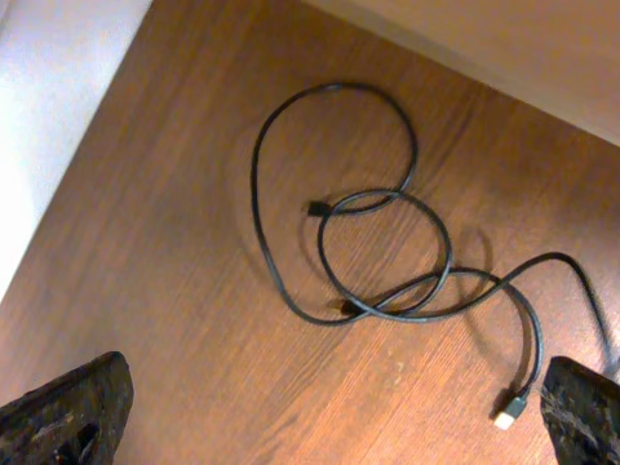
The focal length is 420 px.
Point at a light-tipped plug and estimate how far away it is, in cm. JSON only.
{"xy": [516, 406], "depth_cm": 36.4}
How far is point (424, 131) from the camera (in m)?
0.407
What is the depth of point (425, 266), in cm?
39.8
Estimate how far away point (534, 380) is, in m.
0.362
